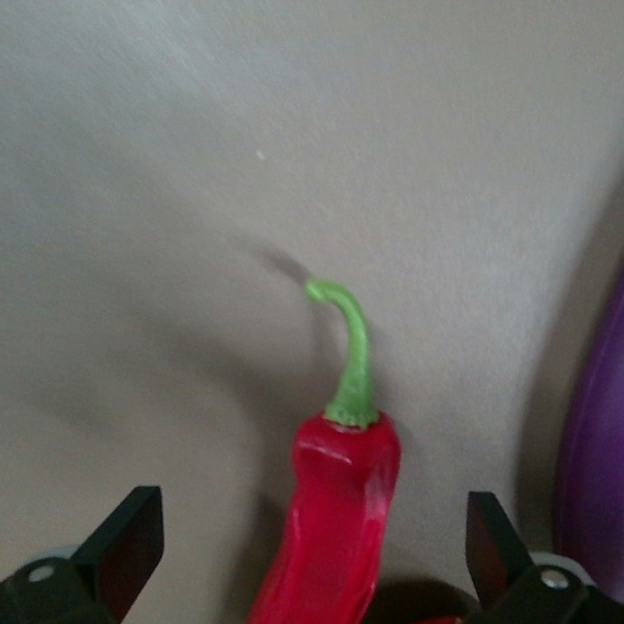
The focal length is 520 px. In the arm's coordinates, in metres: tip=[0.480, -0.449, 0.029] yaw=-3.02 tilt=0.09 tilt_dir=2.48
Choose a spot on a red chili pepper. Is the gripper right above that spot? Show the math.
Red chili pepper: pixel (319, 586)
Going straight down, the gripper lands at: (315, 521)
Gap right in the picture ≈ 0.000 m
Gap up in the picture ≈ -0.016 m
Picture right, in the arm's axes = (cos(yaw), sin(yaw)) = (cos(-3.02), sin(-3.02)) = (-0.993, -0.121)
Picture up, in the arm's axes = (-sin(yaw), cos(yaw)) = (0.121, -0.993)
Move = gap right × picture right + gap up × picture up = 0.000 × (-0.993, -0.121) + (-0.016) × (0.121, -0.993) = (-0.002, 0.016) m
Goal = tip + move = (0.480, -0.449) + (-0.002, 0.016) = (0.478, -0.433) m
Distance to move = √((-0.002)² + 0.016²) = 0.016 m
Lined up (within 0.02 m)? 0.016 < 0.02, so yes
